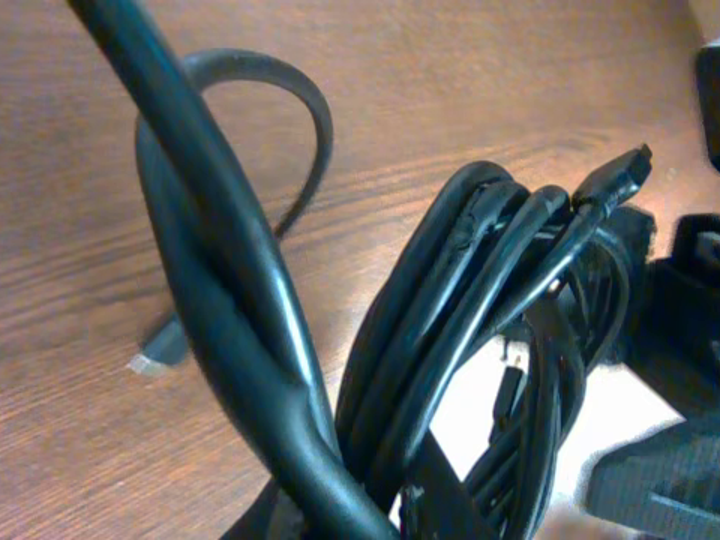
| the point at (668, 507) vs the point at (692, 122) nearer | point at (668, 507) |
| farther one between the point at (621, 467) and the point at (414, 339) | point at (621, 467) |
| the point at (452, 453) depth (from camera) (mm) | 302 |
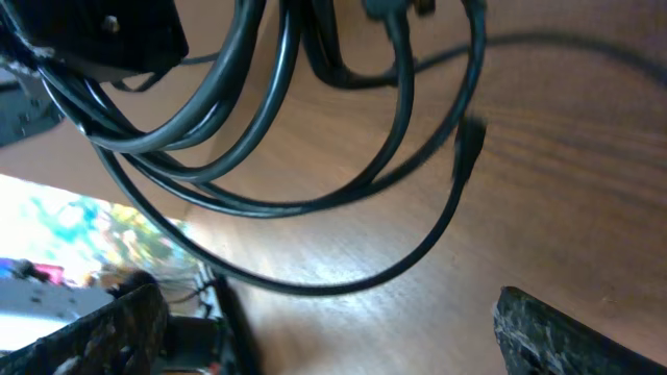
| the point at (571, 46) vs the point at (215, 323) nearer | point at (571, 46) |
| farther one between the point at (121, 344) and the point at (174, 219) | point at (174, 219) |
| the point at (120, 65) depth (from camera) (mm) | 153 |
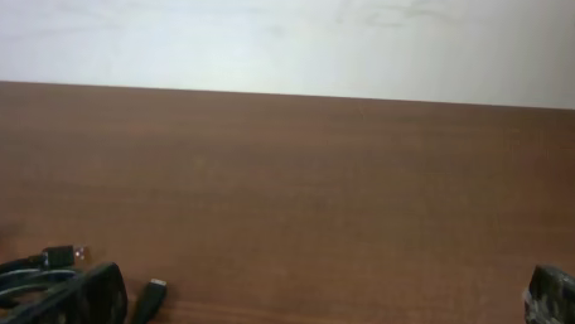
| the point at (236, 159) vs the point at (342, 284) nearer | point at (342, 284) |
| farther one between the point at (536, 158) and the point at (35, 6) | point at (35, 6) |
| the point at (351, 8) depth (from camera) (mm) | 546 |
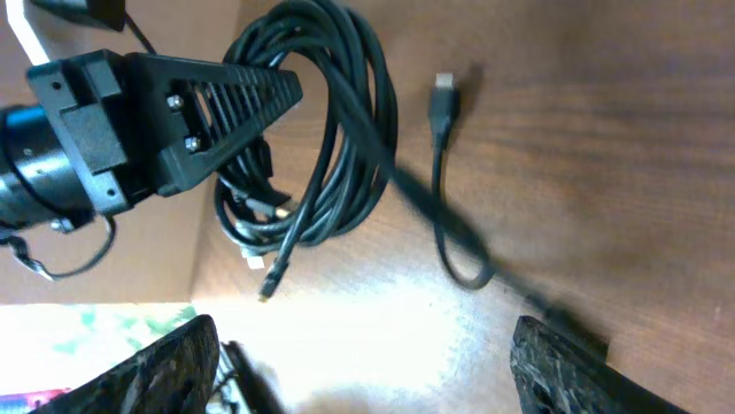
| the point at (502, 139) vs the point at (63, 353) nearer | point at (502, 139) |
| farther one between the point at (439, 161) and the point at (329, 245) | point at (329, 245) |
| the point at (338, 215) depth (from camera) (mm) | 172 |
